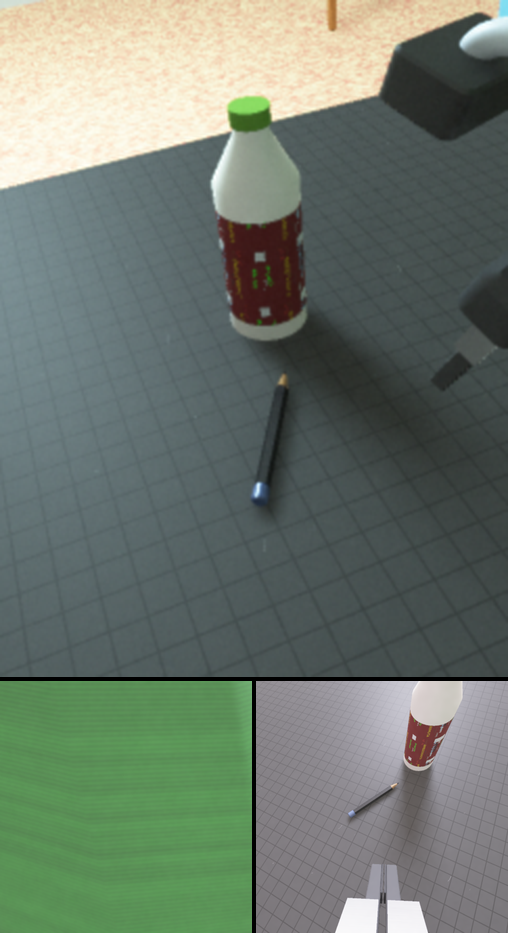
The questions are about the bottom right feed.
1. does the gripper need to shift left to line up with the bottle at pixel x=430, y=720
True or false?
False.
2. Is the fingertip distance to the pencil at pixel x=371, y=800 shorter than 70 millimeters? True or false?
False.
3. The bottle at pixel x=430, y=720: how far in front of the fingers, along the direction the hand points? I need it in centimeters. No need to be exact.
7 centimeters.
